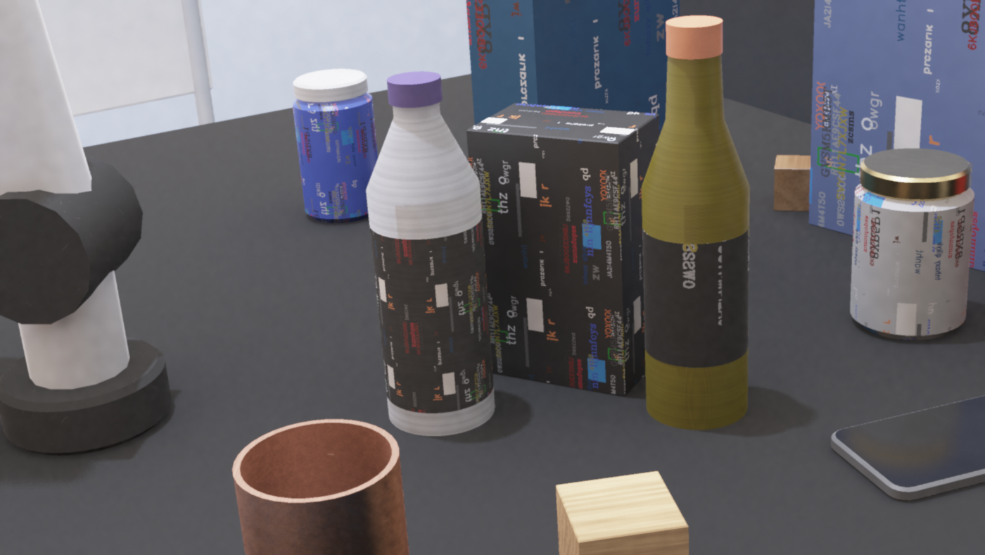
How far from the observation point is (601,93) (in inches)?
38.36

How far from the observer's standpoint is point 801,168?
1.106 m

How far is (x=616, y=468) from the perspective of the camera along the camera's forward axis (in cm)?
75.3

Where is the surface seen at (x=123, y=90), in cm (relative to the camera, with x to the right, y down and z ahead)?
(-60.4, -30.6, 223.1)

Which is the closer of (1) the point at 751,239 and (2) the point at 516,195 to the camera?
(2) the point at 516,195

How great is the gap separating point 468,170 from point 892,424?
0.908 feet

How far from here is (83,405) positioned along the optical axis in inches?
31.28

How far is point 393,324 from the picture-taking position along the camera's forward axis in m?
0.783

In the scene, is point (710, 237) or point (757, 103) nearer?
point (710, 237)

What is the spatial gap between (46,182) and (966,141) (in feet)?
2.023

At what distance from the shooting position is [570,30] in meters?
0.934

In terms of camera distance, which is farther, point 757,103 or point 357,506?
point 757,103

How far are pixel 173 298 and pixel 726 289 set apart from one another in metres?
0.458

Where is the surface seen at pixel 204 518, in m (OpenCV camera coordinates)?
(-0.155, 0.129, 0.732)

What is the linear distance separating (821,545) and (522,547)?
0.148 metres

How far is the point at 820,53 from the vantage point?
1.033 metres

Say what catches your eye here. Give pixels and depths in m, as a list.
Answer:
- bottle [429, 268]: 0.761 m
- jar [912, 243]: 0.851 m

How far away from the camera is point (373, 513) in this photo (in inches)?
21.92
